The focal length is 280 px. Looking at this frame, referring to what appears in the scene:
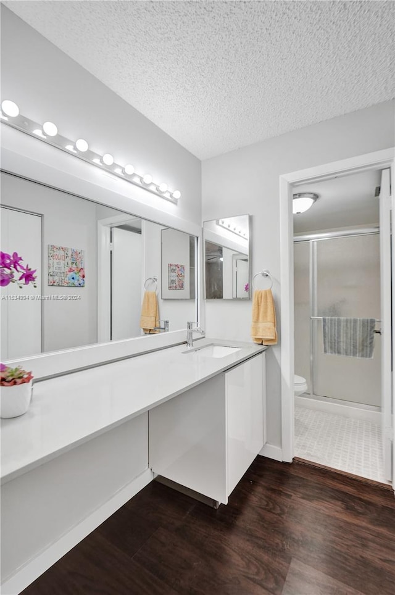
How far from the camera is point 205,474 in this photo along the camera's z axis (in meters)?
1.57

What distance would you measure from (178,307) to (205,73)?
1.48 metres

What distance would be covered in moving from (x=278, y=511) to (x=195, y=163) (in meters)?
2.56

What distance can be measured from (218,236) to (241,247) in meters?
0.24

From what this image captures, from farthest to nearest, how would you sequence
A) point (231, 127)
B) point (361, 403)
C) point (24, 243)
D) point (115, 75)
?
point (361, 403) → point (231, 127) → point (115, 75) → point (24, 243)

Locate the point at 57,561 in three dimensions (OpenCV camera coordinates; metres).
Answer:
(-0.65, 1.22, 1.28)

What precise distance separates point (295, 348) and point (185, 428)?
7.10 ft

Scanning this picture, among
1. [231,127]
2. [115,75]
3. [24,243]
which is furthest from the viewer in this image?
[231,127]

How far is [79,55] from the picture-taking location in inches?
54.6

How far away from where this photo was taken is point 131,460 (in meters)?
1.69

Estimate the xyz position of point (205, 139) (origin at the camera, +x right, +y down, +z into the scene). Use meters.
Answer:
(0.06, -1.22, 2.14)

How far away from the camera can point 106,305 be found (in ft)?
5.20

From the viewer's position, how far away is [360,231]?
2996 mm

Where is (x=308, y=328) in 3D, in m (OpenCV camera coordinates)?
(1.32, 0.36, 3.29)

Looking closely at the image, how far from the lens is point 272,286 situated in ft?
6.86

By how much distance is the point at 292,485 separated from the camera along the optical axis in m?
1.78

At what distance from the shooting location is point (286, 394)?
2029mm

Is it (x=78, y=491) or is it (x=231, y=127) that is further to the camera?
(x=231, y=127)

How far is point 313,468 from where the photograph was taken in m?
1.96

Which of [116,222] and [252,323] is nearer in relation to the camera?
[116,222]

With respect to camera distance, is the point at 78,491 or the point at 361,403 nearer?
the point at 78,491

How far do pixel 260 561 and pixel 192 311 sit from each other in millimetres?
1574

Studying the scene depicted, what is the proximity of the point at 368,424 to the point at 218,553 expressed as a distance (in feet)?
6.56
